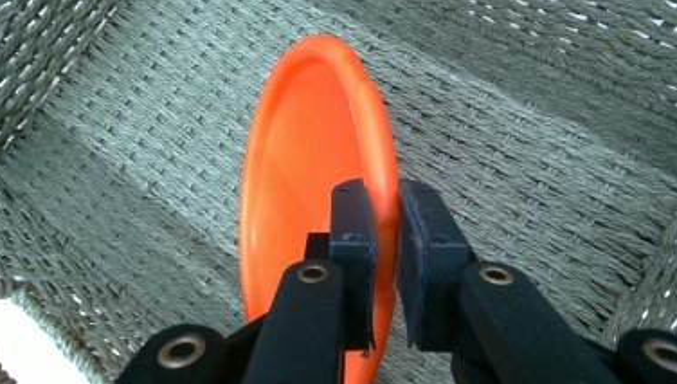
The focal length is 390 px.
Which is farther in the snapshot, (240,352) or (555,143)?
(555,143)

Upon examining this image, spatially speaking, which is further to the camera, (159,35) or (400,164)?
(159,35)

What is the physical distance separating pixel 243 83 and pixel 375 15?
3.76 inches

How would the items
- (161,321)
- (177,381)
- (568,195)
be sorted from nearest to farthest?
1. (177,381)
2. (568,195)
3. (161,321)

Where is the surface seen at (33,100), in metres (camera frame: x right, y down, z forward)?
(-0.214, -0.064, 0.271)

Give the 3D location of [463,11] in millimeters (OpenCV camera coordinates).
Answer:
(72, -104, 222)

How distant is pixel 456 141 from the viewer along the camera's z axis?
219 mm

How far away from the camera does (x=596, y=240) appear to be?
0.195m

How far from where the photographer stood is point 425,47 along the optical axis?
0.768 feet

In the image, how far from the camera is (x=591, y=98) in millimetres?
209

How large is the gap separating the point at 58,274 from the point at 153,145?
3.71 inches

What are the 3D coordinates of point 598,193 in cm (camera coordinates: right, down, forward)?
(13.3, 0.1, 19.8)

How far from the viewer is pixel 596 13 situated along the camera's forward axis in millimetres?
172

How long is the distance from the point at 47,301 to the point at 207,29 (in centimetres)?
19.1

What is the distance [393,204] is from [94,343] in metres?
0.162

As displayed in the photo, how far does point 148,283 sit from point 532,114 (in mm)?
244

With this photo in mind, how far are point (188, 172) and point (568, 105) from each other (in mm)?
227

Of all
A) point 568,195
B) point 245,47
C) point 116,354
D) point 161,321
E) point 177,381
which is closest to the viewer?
point 177,381

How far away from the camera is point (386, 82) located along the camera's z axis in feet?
0.771

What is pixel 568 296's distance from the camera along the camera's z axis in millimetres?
192

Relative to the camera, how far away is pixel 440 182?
21.7 cm

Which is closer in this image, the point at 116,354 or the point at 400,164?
the point at 116,354

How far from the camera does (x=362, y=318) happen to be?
0.259 ft
